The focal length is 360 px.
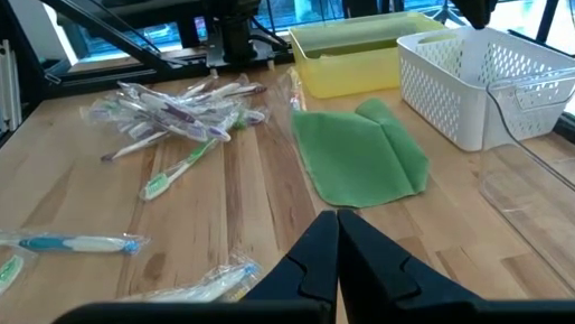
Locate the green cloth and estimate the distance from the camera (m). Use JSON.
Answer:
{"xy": [361, 159], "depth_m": 0.402}

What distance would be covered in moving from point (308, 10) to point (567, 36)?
2219 millimetres

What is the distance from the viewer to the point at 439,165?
0.397 meters

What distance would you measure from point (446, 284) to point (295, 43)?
56.2 centimetres

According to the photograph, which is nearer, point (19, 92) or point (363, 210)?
point (363, 210)

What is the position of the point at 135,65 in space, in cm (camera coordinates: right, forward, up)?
(-28.2, 69.1, 18.0)

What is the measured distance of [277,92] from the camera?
23.20 inches

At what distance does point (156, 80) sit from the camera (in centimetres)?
67.1

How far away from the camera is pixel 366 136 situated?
413 mm

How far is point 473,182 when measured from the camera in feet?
1.209

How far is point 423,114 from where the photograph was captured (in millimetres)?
475

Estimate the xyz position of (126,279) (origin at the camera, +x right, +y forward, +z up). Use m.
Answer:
(-0.137, 0.317, -0.100)

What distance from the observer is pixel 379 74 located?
1.788 ft

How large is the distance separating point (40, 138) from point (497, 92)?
1.954 feet

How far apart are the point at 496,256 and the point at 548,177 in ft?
0.435

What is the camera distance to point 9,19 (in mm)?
588

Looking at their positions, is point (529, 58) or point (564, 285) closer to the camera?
point (564, 285)

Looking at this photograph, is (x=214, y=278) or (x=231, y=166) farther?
(x=231, y=166)
